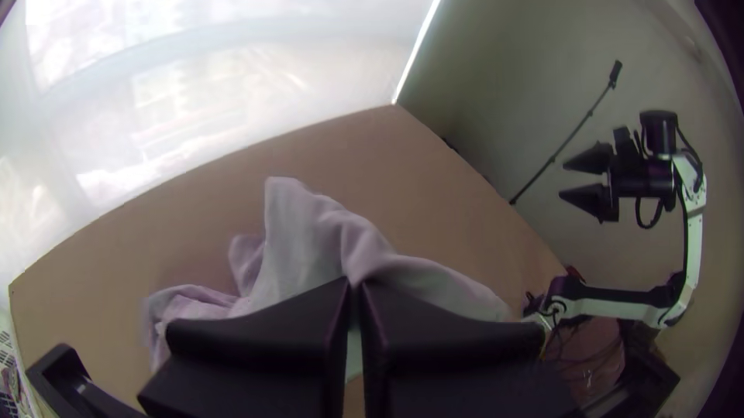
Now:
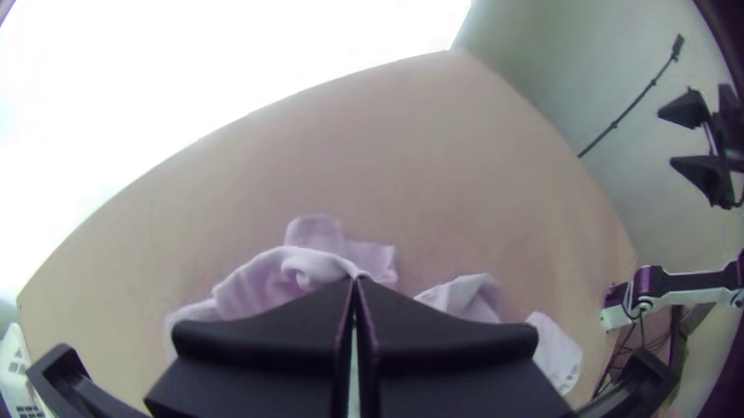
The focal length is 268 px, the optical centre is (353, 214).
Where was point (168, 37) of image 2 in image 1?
[155, 91]
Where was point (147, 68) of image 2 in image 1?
[137, 114]
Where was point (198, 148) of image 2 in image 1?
[174, 184]
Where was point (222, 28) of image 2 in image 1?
[197, 88]
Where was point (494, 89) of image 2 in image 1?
[415, 140]
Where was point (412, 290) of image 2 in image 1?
hidden
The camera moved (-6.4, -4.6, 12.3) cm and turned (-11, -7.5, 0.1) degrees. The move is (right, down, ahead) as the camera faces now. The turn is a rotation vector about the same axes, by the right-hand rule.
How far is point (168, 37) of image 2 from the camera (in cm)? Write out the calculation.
In image 1: (155, 91)
Lens distortion: too large to triangulate
Estimated depth ≈ 32.3 cm
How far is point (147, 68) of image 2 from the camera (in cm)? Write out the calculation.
In image 1: (137, 114)
Lens distortion: too large to triangulate
Estimated depth ≈ 34.0 cm
